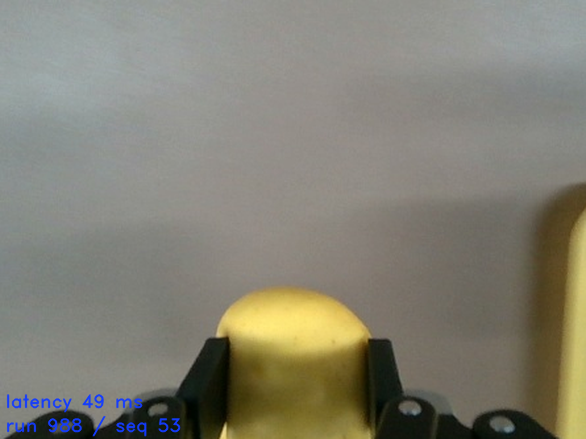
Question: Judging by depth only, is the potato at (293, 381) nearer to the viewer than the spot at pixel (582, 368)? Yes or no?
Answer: yes

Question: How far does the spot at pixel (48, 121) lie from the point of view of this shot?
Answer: The distance from the camera to the spot at pixel (48, 121) comes out to 326 mm.

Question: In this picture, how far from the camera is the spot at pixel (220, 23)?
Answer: The range from the camera to the spot at pixel (220, 23) is 303 mm.

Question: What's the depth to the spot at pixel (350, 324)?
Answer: The spot at pixel (350, 324) sits 163 mm from the camera.

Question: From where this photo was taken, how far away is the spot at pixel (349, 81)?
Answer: The estimated depth of the spot at pixel (349, 81) from the camera is 305 mm.

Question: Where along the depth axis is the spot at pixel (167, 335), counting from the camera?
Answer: From where the picture was taken, the spot at pixel (167, 335) is about 357 mm away.

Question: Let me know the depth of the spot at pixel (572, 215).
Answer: Seen from the camera, the spot at pixel (572, 215) lies at a depth of 314 mm.

